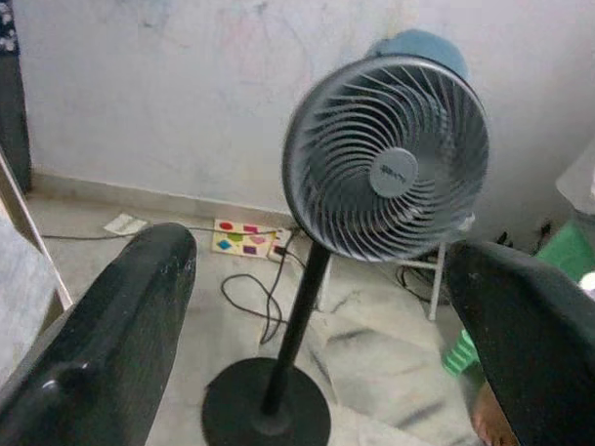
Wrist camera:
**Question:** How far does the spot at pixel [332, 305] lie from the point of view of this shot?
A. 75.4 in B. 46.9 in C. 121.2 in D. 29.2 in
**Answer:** B

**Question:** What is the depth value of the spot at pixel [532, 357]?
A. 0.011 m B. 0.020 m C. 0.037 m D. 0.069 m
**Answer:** D

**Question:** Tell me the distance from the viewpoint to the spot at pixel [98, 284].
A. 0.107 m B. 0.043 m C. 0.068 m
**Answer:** C

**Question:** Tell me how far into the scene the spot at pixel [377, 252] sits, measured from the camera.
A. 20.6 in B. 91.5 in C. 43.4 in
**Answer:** A

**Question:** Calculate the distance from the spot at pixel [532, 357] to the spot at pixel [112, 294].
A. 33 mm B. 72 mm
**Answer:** B

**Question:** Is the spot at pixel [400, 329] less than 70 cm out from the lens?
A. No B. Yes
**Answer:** A

